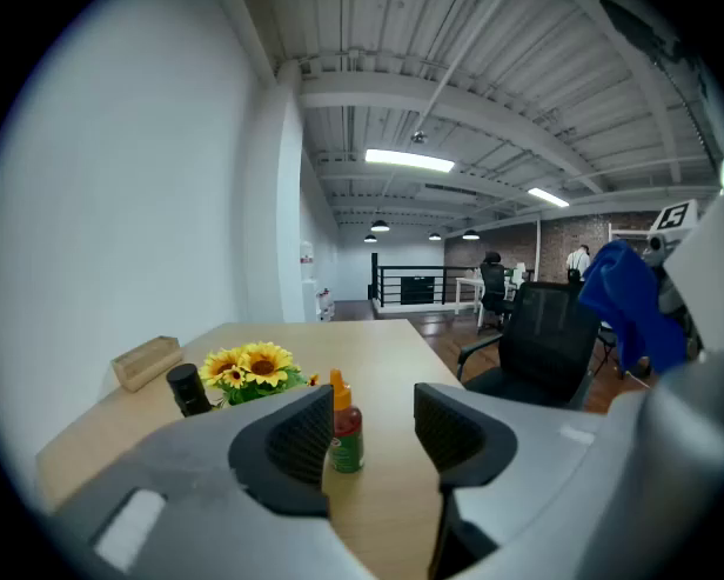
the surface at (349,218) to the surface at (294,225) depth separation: 3.44 m
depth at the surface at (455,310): 3.25 m
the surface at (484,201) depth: 3.58 m
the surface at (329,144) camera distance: 2.32 m
